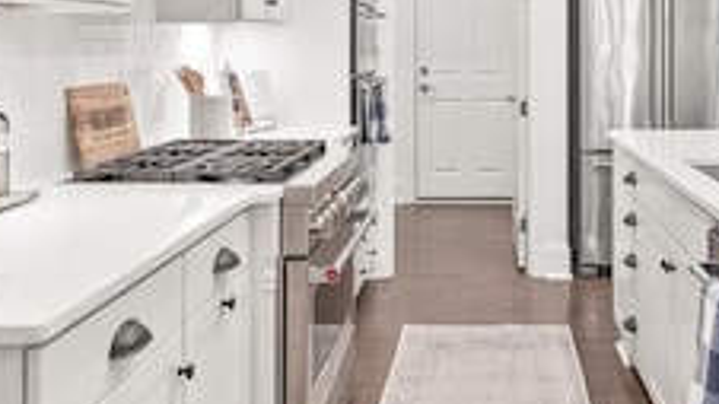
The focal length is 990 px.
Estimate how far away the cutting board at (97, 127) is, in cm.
300.4
